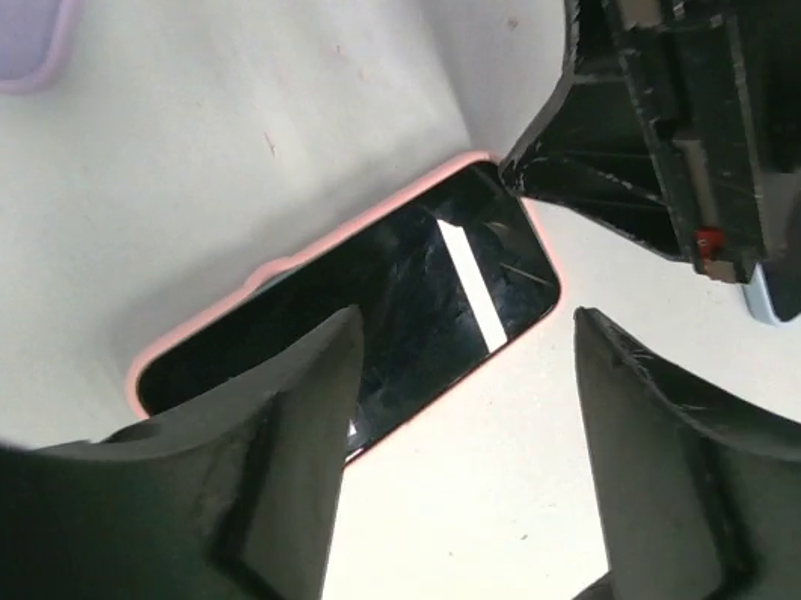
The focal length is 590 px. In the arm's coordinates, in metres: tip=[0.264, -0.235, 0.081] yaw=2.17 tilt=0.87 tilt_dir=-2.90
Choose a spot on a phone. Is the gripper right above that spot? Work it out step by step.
Phone: pixel (445, 269)
Spot straight below the gripper: (393, 276)
Offset right in the image: about 0.020 m
Offset up in the image: about 0.002 m
Image right, in the arm's axes = (cos(yaw), sin(yaw)) = (cos(2.17), sin(2.17)) = (-0.564, 0.826)
Image up, in the arm's axes = (-sin(yaw), cos(yaw)) = (-0.826, -0.564)
Move = offset right * image right + offset up * image up = 0.020 * (-0.564, 0.826) + 0.002 * (-0.826, -0.564) = (-0.013, 0.015) m
Target = tip + move = (0.264, -0.235) + (-0.013, 0.015) = (0.251, -0.220) m
Length of the move = sqrt((-0.013)^2 + 0.015^2) = 0.01985 m
Lined up (within 0.02 m)? 0.01985 < 0.02, so yes
